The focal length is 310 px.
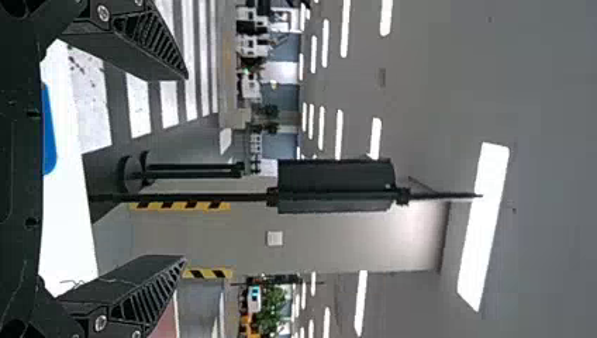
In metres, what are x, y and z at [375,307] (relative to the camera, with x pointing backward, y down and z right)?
(-4.412, 2.039, 1.110)

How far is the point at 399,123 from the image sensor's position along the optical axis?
3770 mm

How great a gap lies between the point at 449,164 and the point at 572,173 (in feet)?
3.65

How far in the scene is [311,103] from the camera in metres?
10.28

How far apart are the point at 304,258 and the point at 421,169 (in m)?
1.55

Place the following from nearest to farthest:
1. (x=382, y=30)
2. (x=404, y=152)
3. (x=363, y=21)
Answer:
(x=404, y=152)
(x=382, y=30)
(x=363, y=21)

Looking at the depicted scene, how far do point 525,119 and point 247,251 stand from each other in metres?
2.23

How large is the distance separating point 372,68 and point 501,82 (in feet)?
9.53

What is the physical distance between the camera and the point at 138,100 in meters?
2.59

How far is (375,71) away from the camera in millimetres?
4647

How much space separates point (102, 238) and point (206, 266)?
2.815 ft

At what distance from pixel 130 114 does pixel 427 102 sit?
9.009 ft

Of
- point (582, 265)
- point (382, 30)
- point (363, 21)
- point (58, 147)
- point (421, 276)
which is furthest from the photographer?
point (363, 21)

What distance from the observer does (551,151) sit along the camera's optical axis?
1.68m

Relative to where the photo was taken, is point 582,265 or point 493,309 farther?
point 493,309

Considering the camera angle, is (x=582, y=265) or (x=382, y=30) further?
(x=382, y=30)

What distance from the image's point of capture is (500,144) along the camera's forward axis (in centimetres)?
206.9

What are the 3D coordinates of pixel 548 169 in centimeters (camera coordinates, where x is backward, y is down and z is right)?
(-170.1, 1.1, 140.7)

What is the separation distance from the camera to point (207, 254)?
2.58 metres

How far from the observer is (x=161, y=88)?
313.0cm

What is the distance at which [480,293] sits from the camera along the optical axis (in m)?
2.21

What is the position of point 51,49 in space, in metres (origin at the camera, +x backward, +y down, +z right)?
(-0.511, -0.200, -0.419)

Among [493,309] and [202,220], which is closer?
[493,309]
